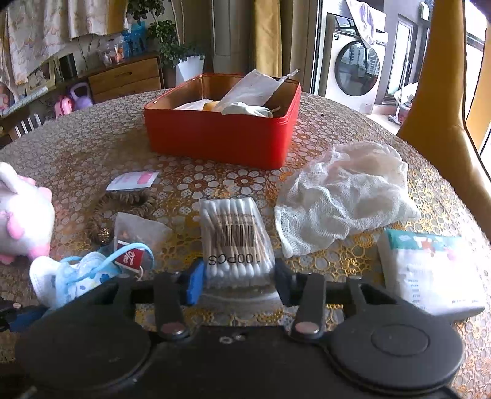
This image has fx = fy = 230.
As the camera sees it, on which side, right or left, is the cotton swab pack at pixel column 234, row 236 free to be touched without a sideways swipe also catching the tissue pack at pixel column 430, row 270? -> left
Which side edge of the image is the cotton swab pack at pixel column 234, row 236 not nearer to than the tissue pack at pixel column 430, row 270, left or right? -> right
